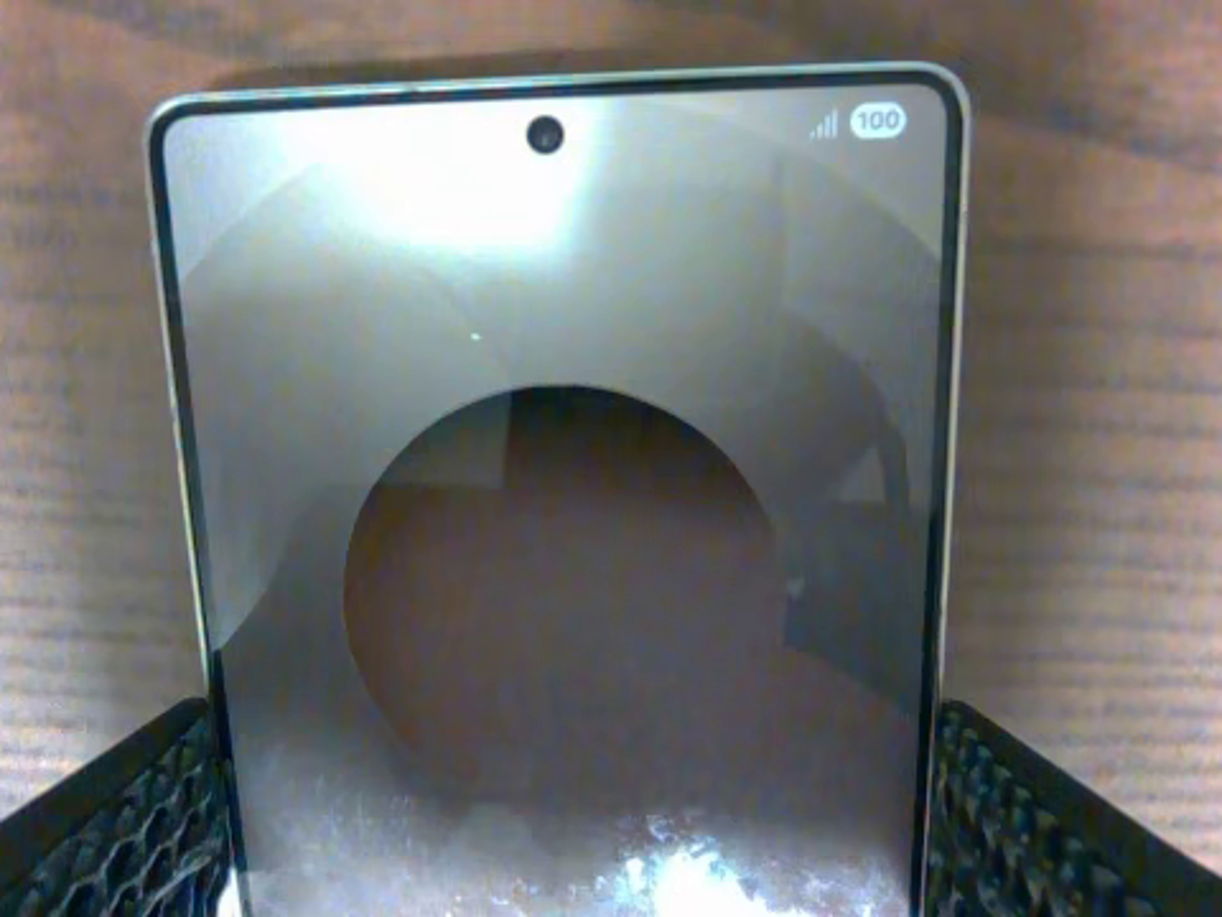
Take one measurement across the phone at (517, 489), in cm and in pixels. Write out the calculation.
Actual span ≈ 8.1 cm
Opposite edges: (184, 489), (948, 489)
Span in pixels = 948 - 184 = 764 px
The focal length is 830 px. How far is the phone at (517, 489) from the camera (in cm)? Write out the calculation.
Distance from the camera = focal length · actual span / span in pixels = 830 · 8.1 / 764 = 8.8 cm
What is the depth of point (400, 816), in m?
0.09
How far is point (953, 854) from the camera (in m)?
0.07
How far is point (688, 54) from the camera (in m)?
0.08
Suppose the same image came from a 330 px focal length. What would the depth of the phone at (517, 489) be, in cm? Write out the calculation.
Distance from the camera = focal length · actual span / span in pixels = 330 · 8.1 / 764 = 3.5 cm
